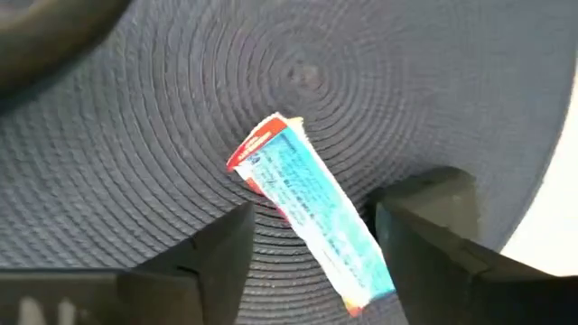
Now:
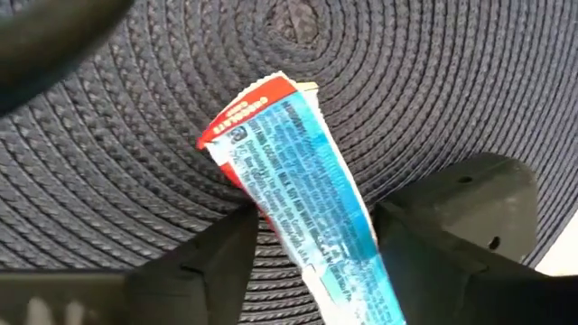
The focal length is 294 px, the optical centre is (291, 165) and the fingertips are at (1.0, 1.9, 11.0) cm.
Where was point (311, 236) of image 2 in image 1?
[310, 218]
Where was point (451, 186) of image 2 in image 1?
[417, 186]
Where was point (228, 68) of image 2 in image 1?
[263, 108]
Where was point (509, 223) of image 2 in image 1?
[457, 210]
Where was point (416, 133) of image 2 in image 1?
[393, 150]
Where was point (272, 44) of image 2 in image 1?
[292, 91]
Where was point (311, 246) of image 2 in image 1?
[312, 225]
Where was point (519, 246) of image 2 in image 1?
[469, 231]
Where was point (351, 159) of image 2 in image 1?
[346, 168]
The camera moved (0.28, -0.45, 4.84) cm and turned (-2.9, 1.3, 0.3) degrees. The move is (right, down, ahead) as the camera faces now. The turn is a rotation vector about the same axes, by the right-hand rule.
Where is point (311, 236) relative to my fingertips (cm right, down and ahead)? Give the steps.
Same point in image 1: (310, 218)
Lens distortion: small
Corrected for the turn = (310, 218) rotated by (2.9, -1.3, -0.3) degrees = (303, 203)
Shift in y = 203 - 236 = -33 px
Pixels from centre = 203 - 165 = 38 px
Depth = (focal length * move down - pixels from centre * move ahead) / shift = (294 * (-0.45) - 38 * 4.84) / (-33) = (-132.3 - 183.92) / (-33) = -316.22 / (-33) = 9.6 cm
Right of the camera = (x - centre x) * depth / focal length = (311 - 291) * 9.6 / 294 = 0.7 cm
Down from the camera = (y - centre y) * depth / focal length = (236 - 165) * 9.6 / 294 = 2.3 cm
Offset = (right, down, depth) - fingertips = (0.7, 2.3, 9.6) - (1.0, 1.9, 11.0) = (-0.3, 0.4, -1.4) cm
Is that point where the fingertips would close? yes
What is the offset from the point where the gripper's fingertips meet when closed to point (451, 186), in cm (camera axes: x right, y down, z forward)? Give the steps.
Same point in image 1: (417, 186)
Lens distortion: small
Corrected for the turn = (417, 186) rotated by (2.9, -1.3, -0.3) degrees = (409, 170)
Shift in x = 409 - 451 = -42 px
Pixels from centre = 409 - 291 = 118 px
Depth = (focal length * move right - pixels from centre * move ahead) / shift = (294 * 0.28 - 118 * 4.84) / (-42) = (82.32 - 571.12) / (-42) = -488.8 / (-42) = 11.6 cm
Right of the camera = (x - centre x) * depth / focal length = (451 - 291) * 11.6 / 294 = 6.3 cm
Down from the camera = (y - centre y) * depth / focal length = (186 - 165) * 11.6 / 294 = 0.8 cm
Offset = (right, down, depth) - fingertips = (6.3, 0.8, 11.6) - (1.0, 1.9, 11.0) = (5.3, -1.1, 0.6) cm
Is that point where the fingertips would close? no
